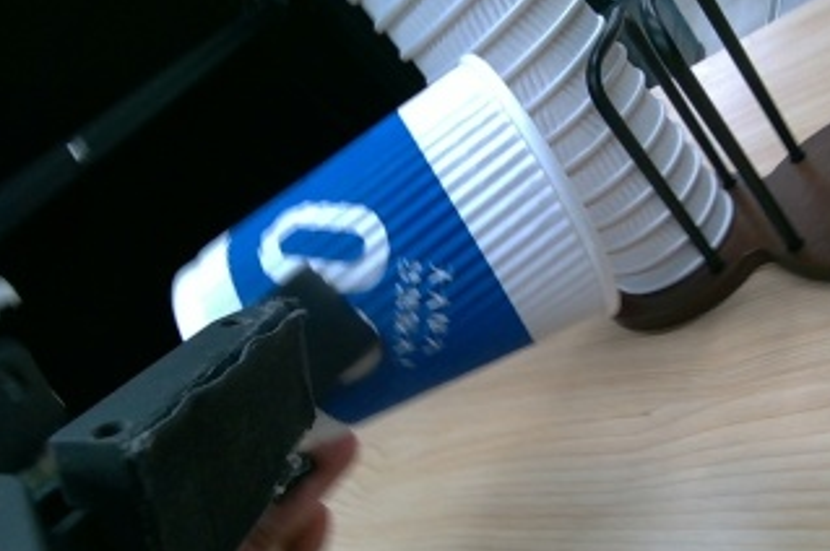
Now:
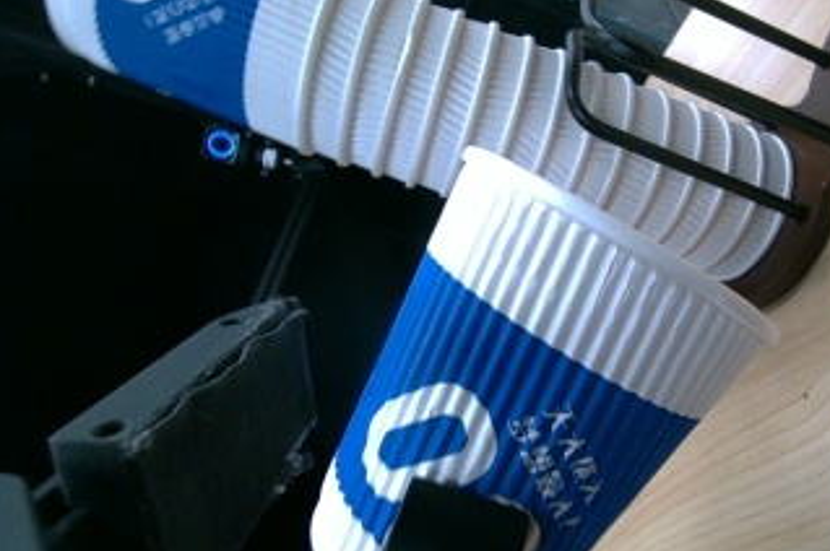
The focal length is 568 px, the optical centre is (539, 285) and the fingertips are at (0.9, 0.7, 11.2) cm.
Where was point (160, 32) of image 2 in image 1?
out of view
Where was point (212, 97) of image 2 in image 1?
out of view
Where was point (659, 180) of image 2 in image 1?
[624, 176]
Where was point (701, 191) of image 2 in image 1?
[652, 204]
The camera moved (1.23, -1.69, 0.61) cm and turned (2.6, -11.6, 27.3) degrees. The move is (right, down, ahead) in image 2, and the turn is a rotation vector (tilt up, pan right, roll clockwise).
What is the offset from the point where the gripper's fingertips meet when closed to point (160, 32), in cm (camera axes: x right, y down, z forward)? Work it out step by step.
In image 1: out of view, so can't triangulate
Estimated depth ≈ 20.1 cm
Right of the camera ≈ -13.6 cm
Down from the camera ≈ -9.1 cm
Offset = (right, down, depth) - fingertips = (-13.6, -9.1, 20.1) - (0.9, 0.7, 11.2) = (-14.5, -9.8, 8.9) cm
Between the fingers? no
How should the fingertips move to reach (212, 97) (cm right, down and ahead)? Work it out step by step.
In image 1: out of view, so can't triangulate
Estimated depth ≈ 21.6 cm
Right of the camera ≈ -12.6 cm
Down from the camera ≈ -7.2 cm
Offset = (right, down, depth) - fingertips = (-12.6, -7.2, 21.6) - (0.9, 0.7, 11.2) = (-13.5, -7.9, 10.4) cm
Between the fingers? no
